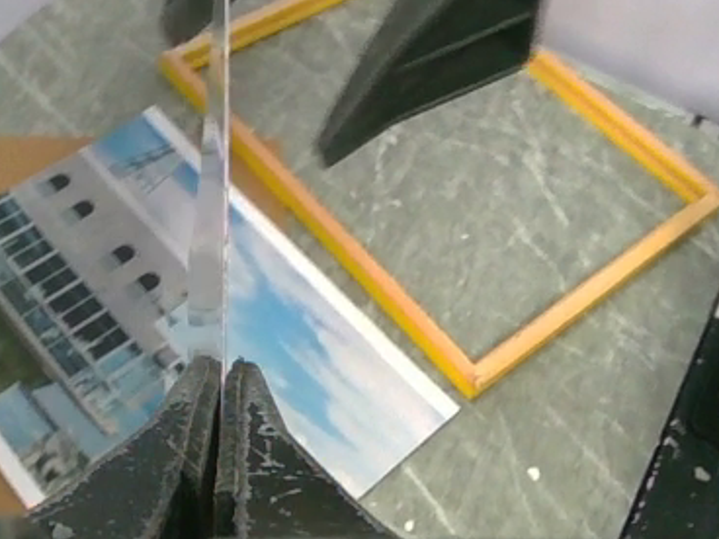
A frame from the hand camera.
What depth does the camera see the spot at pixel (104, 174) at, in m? 0.736 m
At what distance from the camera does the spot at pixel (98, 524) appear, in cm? 7.5 cm
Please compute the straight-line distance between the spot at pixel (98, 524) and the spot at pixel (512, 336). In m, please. 0.660 m
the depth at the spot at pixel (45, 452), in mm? 595 mm
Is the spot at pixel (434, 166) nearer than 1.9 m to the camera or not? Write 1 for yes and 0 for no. 1
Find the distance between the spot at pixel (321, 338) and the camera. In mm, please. 686 mm
